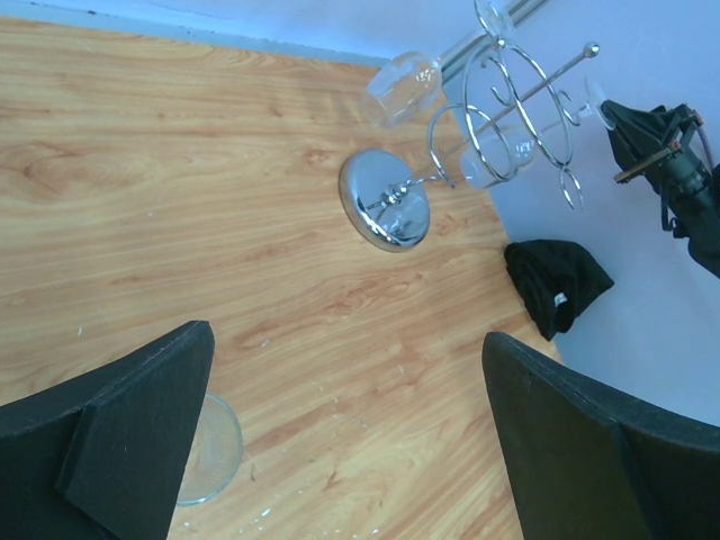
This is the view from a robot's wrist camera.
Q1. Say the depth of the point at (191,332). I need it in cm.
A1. 13.1 centimetres.

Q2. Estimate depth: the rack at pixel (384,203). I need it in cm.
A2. 63.3 centimetres.

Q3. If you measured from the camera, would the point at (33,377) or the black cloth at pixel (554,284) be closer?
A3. The point at (33,377).

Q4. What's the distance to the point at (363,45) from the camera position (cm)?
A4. 75.2 centimetres.

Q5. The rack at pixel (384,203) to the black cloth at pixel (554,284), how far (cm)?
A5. 32.5 centimetres.

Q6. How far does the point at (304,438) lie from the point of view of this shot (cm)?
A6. 46.8 centimetres.

